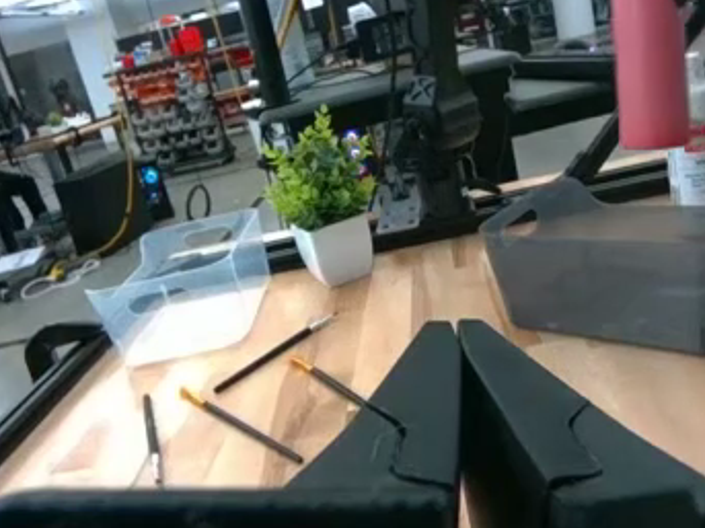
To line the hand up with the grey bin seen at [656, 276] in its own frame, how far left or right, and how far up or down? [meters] right by 0.162 / down by 0.123
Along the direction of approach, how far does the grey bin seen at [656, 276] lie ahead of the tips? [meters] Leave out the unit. 0.306
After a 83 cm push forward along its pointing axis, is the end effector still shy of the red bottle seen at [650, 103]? no
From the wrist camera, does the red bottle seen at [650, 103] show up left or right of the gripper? right
